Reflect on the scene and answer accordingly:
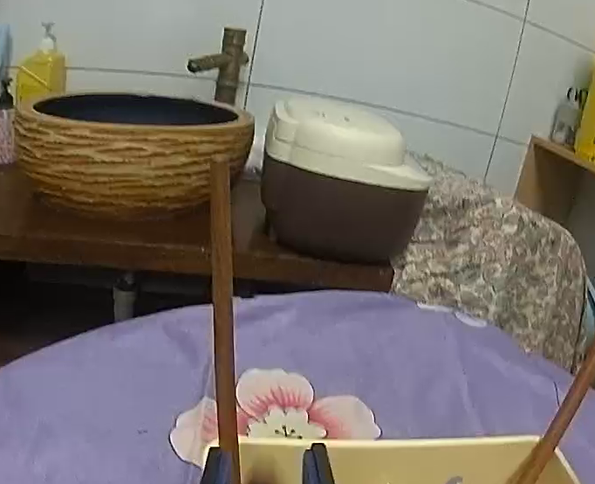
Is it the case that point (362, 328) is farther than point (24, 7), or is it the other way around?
point (24, 7)

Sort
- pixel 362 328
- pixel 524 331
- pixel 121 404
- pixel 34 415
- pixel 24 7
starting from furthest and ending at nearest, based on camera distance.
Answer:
pixel 24 7 > pixel 524 331 > pixel 362 328 > pixel 121 404 > pixel 34 415

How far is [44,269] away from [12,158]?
25.6cm

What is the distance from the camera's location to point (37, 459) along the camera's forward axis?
1.001 feet

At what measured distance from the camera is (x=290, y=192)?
69.5cm

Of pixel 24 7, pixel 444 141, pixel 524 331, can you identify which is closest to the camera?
pixel 524 331

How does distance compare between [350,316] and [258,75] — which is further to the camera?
[258,75]

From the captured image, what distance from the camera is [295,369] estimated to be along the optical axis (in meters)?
0.46

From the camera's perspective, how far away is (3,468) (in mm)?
290

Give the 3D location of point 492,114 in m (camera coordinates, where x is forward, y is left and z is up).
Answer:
(1.187, -0.458, 0.310)

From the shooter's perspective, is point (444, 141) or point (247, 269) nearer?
point (247, 269)

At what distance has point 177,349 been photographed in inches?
17.56

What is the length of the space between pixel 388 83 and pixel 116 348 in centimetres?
89.1

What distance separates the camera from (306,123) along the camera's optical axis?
0.67 m

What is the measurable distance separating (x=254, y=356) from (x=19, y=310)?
667 millimetres

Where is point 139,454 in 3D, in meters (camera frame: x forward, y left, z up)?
(0.332, 0.108, -0.142)

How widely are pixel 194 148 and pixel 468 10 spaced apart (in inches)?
29.70

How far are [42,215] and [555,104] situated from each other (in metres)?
1.16

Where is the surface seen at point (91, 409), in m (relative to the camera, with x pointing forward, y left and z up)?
(0.363, 0.153, -0.121)

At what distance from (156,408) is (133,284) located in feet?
1.92

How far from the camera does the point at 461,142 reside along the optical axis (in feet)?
3.95

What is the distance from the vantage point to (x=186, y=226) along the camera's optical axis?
0.74 metres

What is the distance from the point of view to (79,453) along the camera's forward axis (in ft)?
1.05
